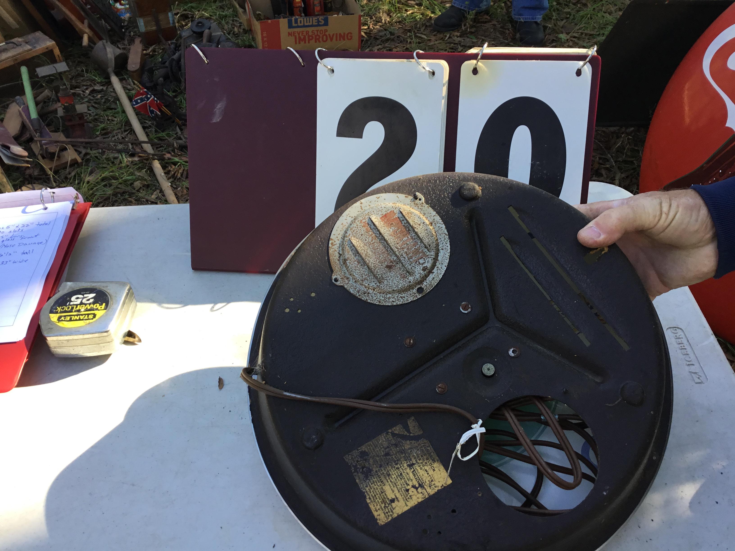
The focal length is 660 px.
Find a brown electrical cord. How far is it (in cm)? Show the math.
Pixel: (489, 447)
Edge pixels: (242, 373), (595, 467)
Apparent span = √((595 − 242)² + (467 − 373)²) = 365 px
True span ≈ 29.2 cm
Distance = focal length × true span ÷ apparent span = 660 × 29.2 ÷ 365 = 52.8 cm
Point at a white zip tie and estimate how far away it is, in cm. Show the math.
Pixel: (464, 439)
Edge pixels: (444, 482), (481, 419)
Apparent span = √((481 − 444)² + (482 − 419)²) = 73 px
True span ≈ 5.6 cm
Distance = focal length × true span ÷ apparent span = 660 × 5.6 ÷ 73 = 50.6 cm
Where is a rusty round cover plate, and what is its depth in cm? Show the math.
Pixel: (388, 249)
Edge pixels: (329, 261), (448, 236)
Apparent span = √((448 − 329)² + (261 − 236)²) = 122 px
True span ≈ 10.5 cm
Distance = focal length × true span ÷ apparent span = 660 × 10.5 ÷ 122 = 56.8 cm
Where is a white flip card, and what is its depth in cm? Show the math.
Pixel: (376, 125)
Edge pixels: (314, 221), (429, 59)
Apparent span = √((429 − 314)² + (221 − 59)²) = 199 px
True span ≈ 21.9 cm
Distance = focal length × true span ÷ apparent span = 660 × 21.9 ÷ 199 = 72.6 cm
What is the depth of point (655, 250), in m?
0.672
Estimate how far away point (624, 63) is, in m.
1.070
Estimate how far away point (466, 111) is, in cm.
72.8
